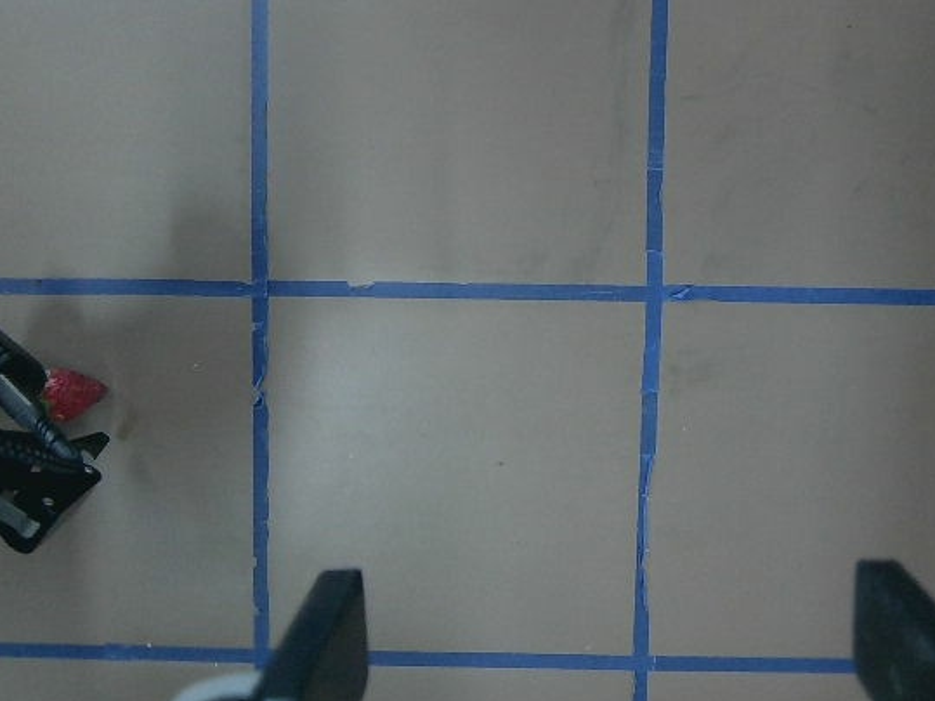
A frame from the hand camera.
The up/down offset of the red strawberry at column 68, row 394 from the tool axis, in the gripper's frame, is 34 millimetres down.
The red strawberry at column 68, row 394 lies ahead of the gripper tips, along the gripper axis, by 311 millimetres.
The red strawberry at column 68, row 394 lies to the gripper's left.
